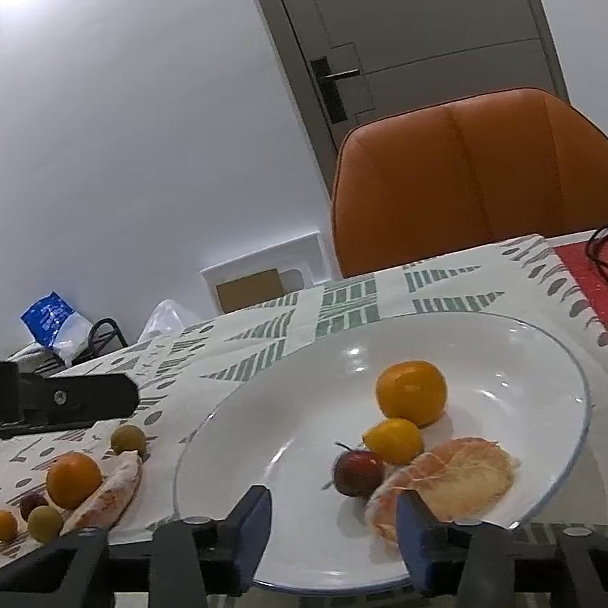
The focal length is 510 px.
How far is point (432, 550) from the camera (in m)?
0.094
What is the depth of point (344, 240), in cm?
69.5
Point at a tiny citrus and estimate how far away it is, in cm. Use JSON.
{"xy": [2, 525], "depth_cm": 31.0}
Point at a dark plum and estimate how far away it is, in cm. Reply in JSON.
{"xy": [356, 471], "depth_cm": 23.3}
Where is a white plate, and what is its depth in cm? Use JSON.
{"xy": [534, 365], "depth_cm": 24.6}
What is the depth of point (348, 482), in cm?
23.4
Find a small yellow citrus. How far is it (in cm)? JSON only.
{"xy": [393, 440], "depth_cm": 24.3}
